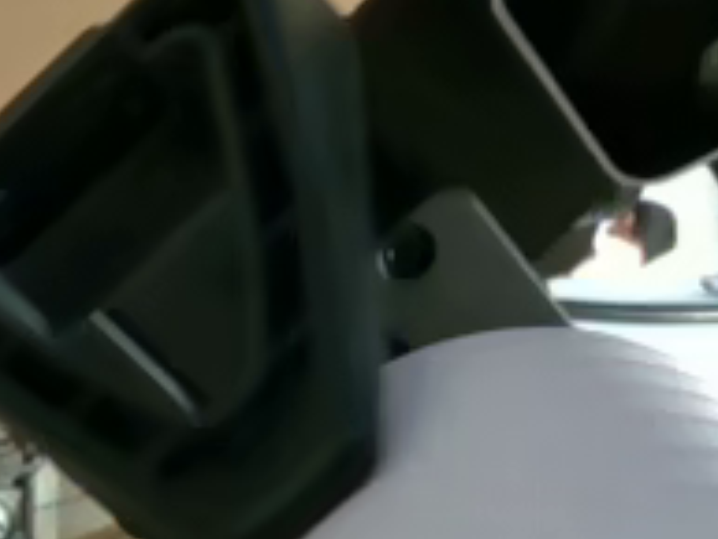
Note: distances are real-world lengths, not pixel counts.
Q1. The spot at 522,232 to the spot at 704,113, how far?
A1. About 32 millimetres apart.

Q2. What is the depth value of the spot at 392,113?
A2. Approximately 195 millimetres.

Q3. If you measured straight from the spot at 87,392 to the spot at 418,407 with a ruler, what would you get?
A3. I get 29 millimetres.

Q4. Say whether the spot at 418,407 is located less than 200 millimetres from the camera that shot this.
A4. yep

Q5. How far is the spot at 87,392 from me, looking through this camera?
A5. Around 105 millimetres.

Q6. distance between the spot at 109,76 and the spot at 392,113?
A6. I'd say 70 millimetres.

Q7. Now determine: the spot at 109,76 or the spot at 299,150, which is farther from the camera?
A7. The spot at 109,76 is deeper.

